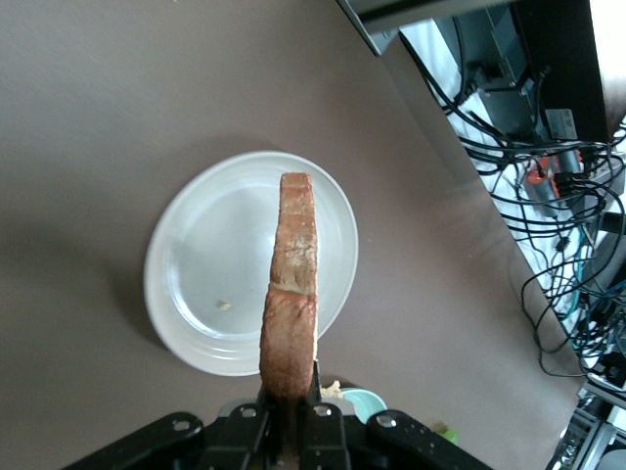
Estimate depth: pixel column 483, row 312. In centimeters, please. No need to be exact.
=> Around 63 cm.
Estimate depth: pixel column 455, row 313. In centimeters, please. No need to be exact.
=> Around 58 cm.
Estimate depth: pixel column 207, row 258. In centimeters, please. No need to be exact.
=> Around 31 cm.
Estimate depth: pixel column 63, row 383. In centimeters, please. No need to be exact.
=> Around 28 cm.
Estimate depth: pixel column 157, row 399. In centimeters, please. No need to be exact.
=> Around 33 cm.
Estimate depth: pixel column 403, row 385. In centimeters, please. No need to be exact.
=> Around 55 cm.
